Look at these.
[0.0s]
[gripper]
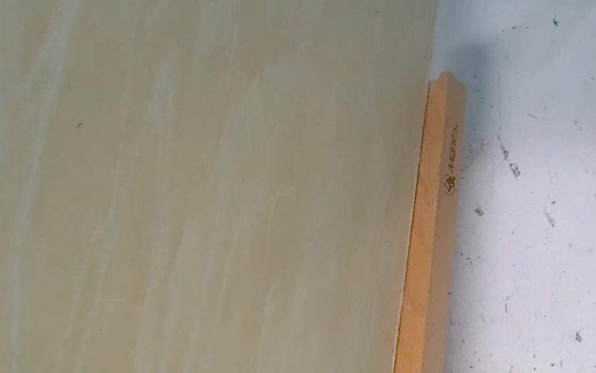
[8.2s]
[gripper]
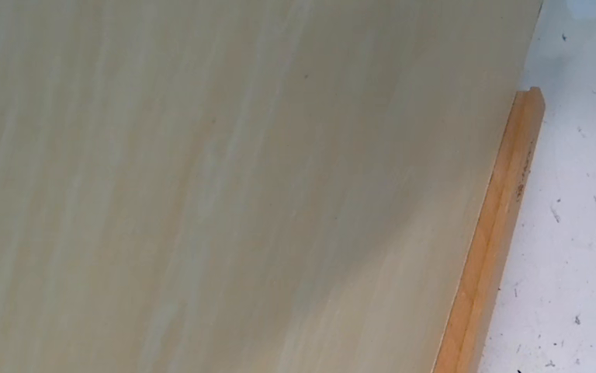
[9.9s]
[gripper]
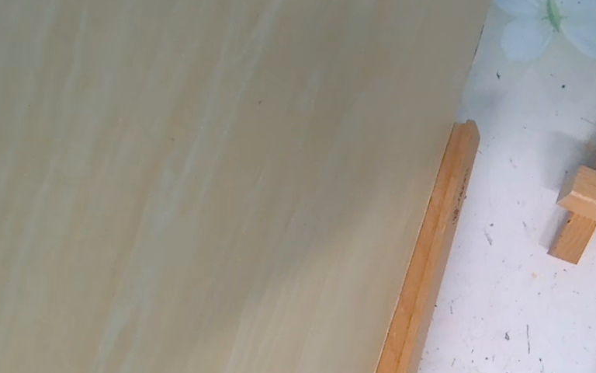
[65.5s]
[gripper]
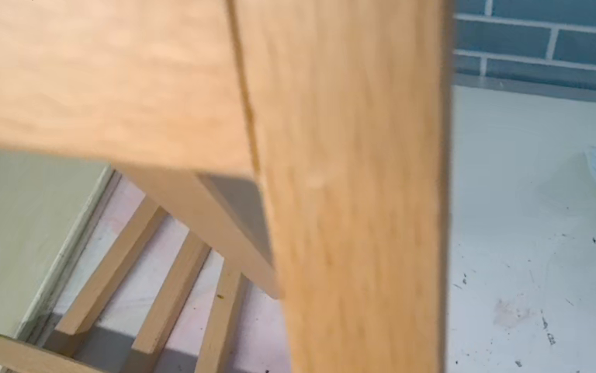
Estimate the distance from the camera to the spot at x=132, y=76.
2.3 inches
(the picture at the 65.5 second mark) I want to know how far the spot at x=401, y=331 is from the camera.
2.3 inches
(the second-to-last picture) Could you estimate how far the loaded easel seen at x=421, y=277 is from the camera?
12.1 inches
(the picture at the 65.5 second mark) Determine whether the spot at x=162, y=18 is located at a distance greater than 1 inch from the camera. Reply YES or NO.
YES
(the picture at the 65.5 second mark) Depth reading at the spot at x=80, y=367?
16.1 inches
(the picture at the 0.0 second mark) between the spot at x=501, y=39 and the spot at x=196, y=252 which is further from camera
the spot at x=501, y=39
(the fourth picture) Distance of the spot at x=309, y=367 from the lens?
2.5 inches
